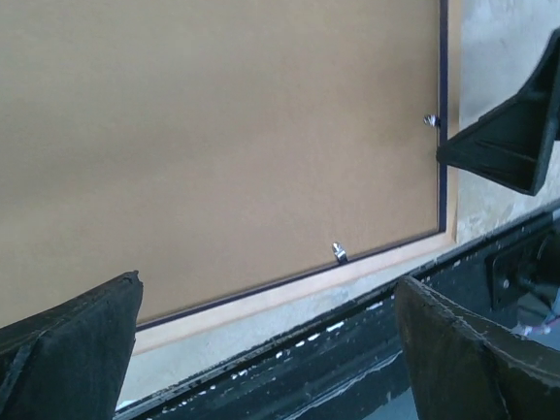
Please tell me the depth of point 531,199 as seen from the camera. About 18.5 inches.
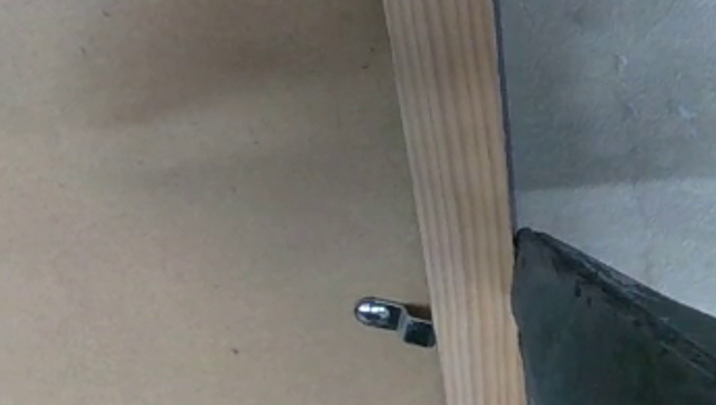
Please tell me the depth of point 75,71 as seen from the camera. About 6.3 inches.
